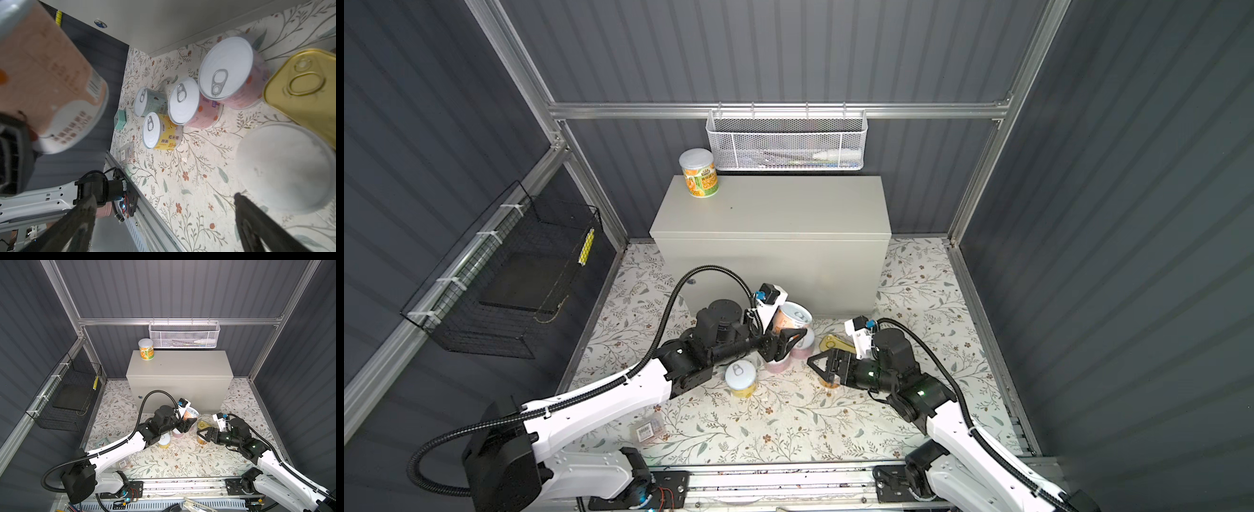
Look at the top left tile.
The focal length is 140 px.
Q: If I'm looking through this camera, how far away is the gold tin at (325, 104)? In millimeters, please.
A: 115 mm
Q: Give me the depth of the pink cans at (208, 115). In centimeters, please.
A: 22.5 cm
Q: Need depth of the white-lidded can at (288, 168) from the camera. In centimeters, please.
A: 10.7 cm
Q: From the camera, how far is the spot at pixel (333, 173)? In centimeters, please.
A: 9.1 cm
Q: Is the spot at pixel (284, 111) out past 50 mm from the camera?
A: yep
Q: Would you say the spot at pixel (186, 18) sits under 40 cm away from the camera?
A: yep
